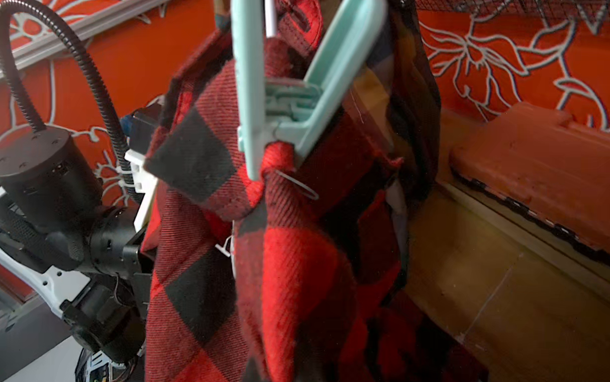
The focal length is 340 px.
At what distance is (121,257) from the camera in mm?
278

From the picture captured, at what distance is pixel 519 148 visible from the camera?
0.555 meters

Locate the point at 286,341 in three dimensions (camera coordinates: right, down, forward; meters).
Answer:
(-0.004, 0.029, 0.076)

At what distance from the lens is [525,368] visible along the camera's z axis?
41.3 cm

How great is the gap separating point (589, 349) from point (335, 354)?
0.452 metres

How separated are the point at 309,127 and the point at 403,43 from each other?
0.574 metres

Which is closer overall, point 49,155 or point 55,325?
point 49,155

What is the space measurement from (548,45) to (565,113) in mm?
112

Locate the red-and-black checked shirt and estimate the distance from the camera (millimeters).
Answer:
(282, 267), 79 millimeters

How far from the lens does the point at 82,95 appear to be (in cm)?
62.8

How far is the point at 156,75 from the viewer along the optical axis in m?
0.684

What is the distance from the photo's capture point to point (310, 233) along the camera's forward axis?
0.083 m

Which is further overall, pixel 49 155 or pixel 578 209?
pixel 578 209

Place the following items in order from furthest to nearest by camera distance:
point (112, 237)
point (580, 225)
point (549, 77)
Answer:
point (549, 77) > point (580, 225) > point (112, 237)

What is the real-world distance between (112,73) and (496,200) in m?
0.739

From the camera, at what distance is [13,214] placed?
11.74 inches

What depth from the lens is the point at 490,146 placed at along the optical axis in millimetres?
578

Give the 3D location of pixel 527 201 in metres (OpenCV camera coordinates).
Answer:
(0.313, 0.010, 0.503)
